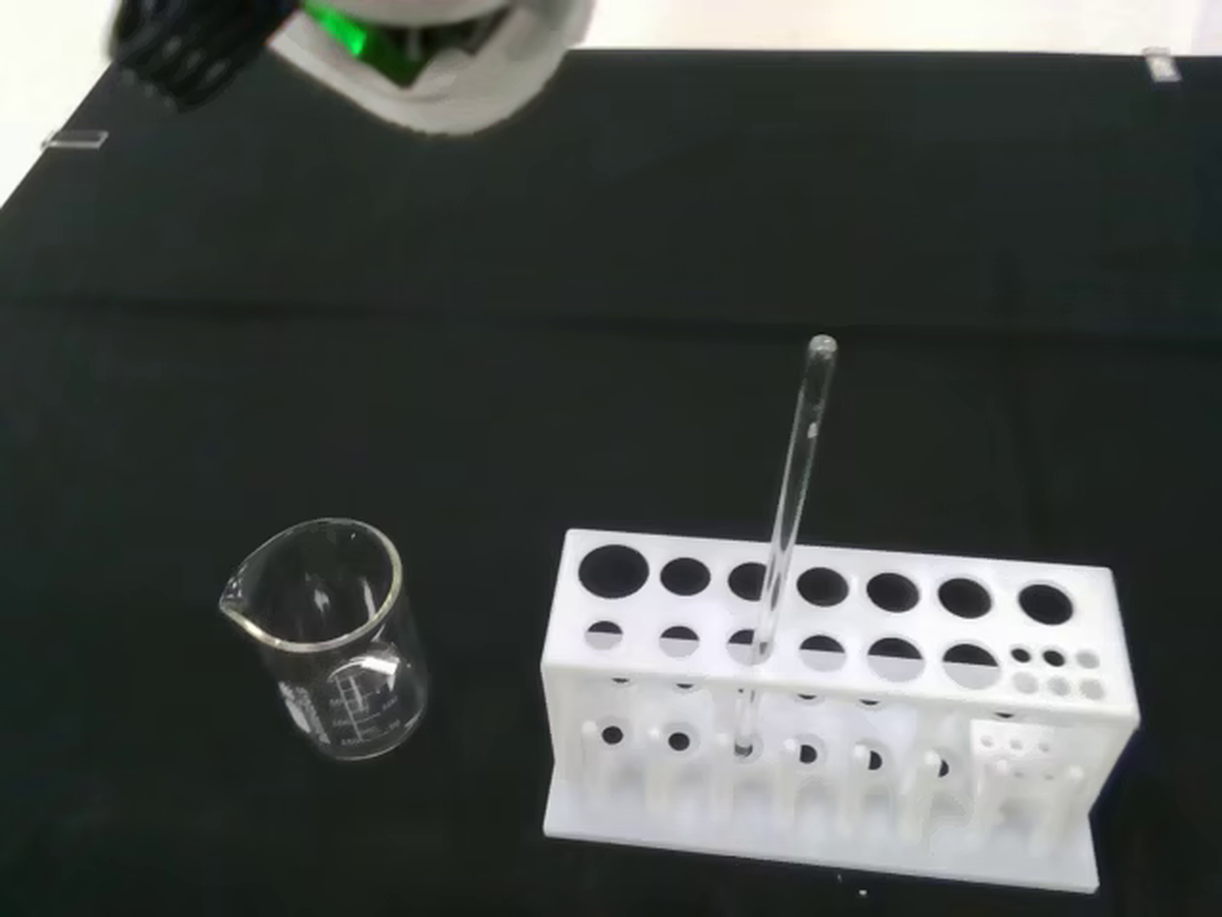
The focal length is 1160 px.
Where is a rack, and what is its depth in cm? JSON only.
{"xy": [842, 726], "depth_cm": 51.8}
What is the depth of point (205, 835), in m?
0.51
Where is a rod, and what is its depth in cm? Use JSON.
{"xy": [789, 518], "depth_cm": 40.2}
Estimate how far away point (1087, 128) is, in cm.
86.9
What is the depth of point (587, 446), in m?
0.67
